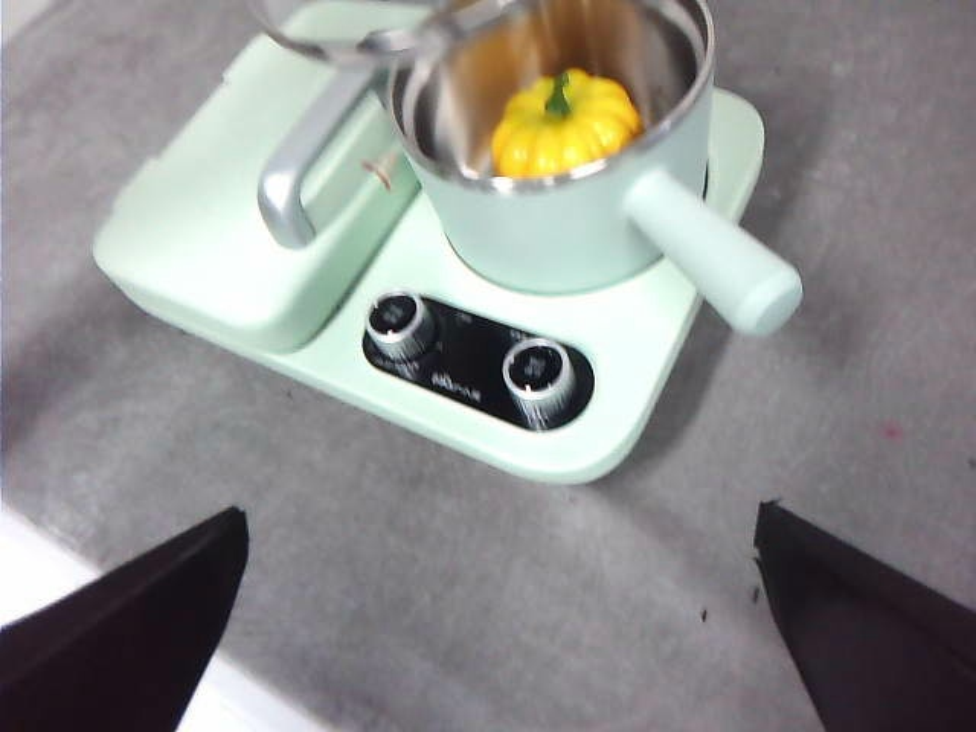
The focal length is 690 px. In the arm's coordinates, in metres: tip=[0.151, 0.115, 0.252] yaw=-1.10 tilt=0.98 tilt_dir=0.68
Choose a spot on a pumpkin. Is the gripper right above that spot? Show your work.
Pumpkin: pixel (566, 125)
Where the gripper would land: (647, 705)
Offset right in the picture ≈ -0.001 m
Offset up in the picture ≈ 0.251 m
Picture right, in the arm's axes = (cos(yaw), sin(yaw)) = (cos(-1.10), sin(-1.10)) = (0.454, -0.891)
Picture up, in the arm's axes = (-sin(yaw), cos(yaw)) = (0.891, 0.454)
Move = offset right × picture right + offset up × picture up = -0.001 × (0.454, -0.891) + 0.251 × (0.891, 0.454) = (0.223, 0.115) m
New position = tip + move = (0.151, 0.115) + (0.223, 0.115) = (0.374, 0.230) m
Distance to move = √(0.223² + 0.115²) = 0.251 m
Lined up (within 0.02 m)? 0.251 ≥ 0.02, so no
